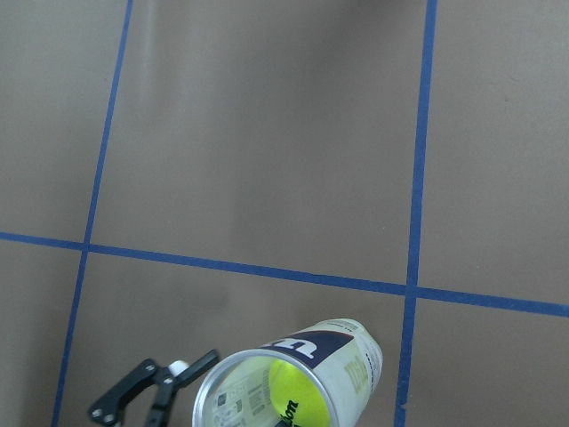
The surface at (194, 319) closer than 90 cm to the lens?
yes
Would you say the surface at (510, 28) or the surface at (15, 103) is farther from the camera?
the surface at (15, 103)
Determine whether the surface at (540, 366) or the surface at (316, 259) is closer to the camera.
the surface at (540, 366)
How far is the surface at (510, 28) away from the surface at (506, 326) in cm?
28.0 cm
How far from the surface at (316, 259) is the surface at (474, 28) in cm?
27.8 cm
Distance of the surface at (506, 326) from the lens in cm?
35.6 cm
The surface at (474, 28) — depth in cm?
40.4 cm
